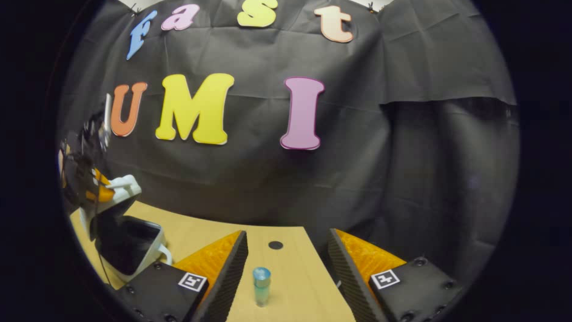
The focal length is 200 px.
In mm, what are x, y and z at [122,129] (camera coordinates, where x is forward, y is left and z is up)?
(664, 735, 164)

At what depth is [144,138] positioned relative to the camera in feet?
2.29

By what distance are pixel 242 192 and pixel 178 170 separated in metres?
0.30

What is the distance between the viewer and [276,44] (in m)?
0.75

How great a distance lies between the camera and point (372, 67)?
2.760 feet

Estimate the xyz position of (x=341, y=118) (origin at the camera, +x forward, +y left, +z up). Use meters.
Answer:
(0.829, -0.241, 0.211)

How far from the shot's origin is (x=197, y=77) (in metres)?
0.72

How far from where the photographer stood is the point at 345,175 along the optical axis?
861 mm

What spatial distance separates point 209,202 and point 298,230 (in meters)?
0.41

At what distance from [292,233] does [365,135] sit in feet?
1.94

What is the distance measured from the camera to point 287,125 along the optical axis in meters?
0.78

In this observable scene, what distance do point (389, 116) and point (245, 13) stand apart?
918 mm

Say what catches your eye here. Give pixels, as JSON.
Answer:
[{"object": "suitcase", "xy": [133, 241]}]

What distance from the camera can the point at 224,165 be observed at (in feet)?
2.56

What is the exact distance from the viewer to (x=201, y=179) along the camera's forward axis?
0.78 m
